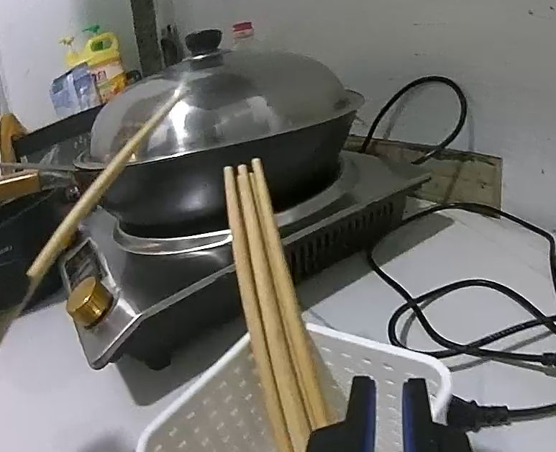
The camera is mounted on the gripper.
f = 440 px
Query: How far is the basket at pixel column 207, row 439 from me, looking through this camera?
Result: I'd say 18.4 cm.
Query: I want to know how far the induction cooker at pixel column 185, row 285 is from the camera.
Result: 34.3 cm or so.
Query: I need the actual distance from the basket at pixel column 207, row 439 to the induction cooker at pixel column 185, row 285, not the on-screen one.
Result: About 17.1 cm.
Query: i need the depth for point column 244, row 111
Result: About 37.4 cm from the camera.
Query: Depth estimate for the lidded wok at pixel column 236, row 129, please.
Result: That's 36.9 cm.
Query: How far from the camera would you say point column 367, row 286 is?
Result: Approximately 43.1 cm.
